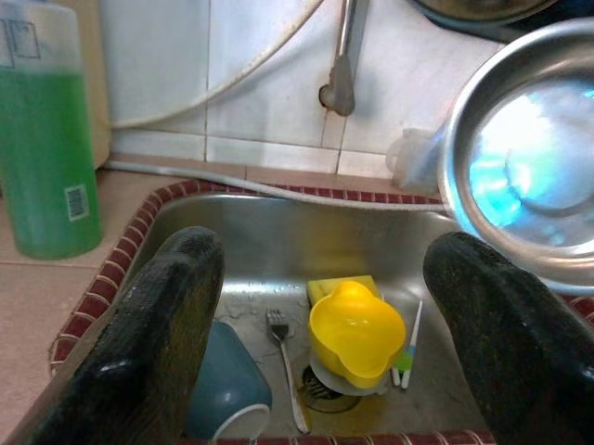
**Would choosing the yellow cup be an error if the request was for whichever of the yellow cup and the teal mug is further right in the image?**
no

**A cursor meant for the teal mug was placed on the yellow cup by mistake. Which direction, as seen in this photo, corrects it: right or left?**
left

